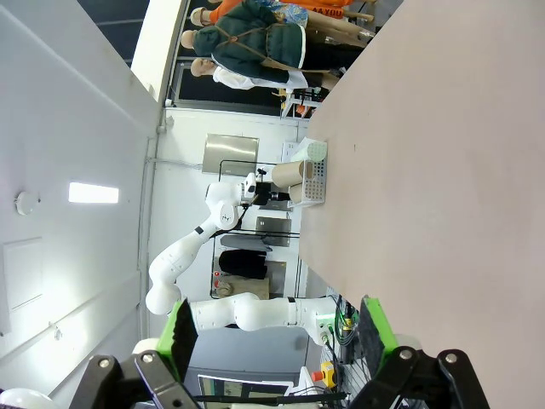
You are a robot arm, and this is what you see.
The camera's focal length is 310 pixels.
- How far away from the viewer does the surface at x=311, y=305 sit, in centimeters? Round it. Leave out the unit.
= 111
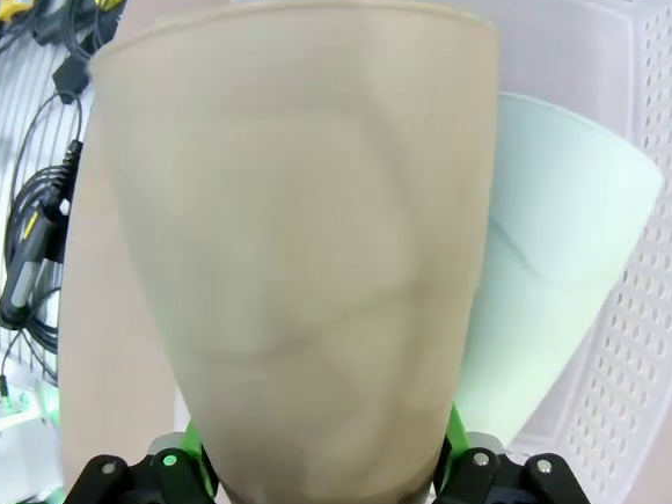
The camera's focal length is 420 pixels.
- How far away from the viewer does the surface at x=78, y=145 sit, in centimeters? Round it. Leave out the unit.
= 40
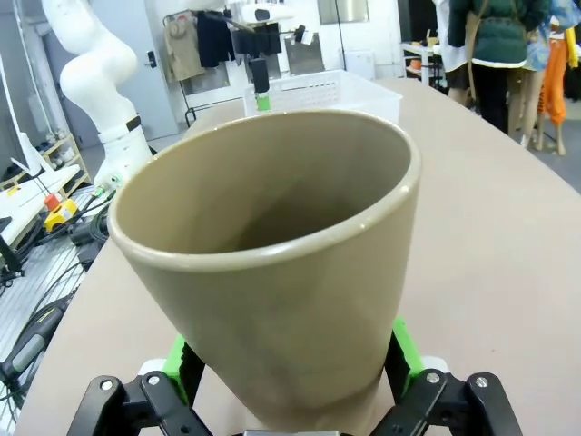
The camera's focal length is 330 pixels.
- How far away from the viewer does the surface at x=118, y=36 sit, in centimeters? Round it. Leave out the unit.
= 290
